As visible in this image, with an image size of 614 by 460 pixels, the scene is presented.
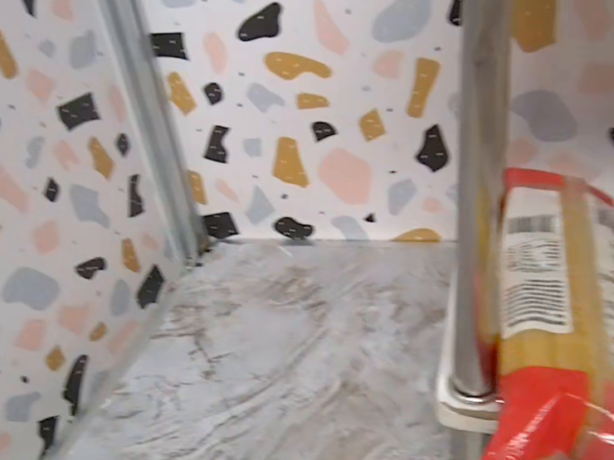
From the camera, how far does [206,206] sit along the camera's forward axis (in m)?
0.688

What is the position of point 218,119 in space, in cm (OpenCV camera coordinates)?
(-9.8, -10.4, 63.0)

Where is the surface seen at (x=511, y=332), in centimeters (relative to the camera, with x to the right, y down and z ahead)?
(10.5, 5.2, 29.2)

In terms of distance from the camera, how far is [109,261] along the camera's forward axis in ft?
1.890

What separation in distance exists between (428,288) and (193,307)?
227 millimetres

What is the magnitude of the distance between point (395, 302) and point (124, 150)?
0.322 metres

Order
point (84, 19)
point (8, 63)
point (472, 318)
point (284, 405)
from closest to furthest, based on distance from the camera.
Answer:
point (472, 318) < point (284, 405) < point (8, 63) < point (84, 19)

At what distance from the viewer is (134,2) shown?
1.931ft

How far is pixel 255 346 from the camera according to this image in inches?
19.03

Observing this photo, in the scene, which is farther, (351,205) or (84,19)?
(351,205)

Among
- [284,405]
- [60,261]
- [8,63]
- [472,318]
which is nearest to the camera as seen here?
[472,318]

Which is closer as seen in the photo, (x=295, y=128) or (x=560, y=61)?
(x=560, y=61)

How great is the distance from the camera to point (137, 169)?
62.4 cm

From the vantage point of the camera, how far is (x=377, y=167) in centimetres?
60.5

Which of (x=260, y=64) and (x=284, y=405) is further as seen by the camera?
(x=260, y=64)

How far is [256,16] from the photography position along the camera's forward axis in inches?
22.58

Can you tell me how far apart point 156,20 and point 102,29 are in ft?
0.176

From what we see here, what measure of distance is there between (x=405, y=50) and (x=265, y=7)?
0.136 m

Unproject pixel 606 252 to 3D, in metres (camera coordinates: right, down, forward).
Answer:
(0.184, 0.017, 0.361)

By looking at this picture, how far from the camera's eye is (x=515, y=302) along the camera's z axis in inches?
12.27

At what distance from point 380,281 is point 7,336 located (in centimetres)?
33.6

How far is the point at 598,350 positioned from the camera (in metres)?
0.271

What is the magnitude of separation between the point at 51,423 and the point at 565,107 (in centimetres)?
53.4
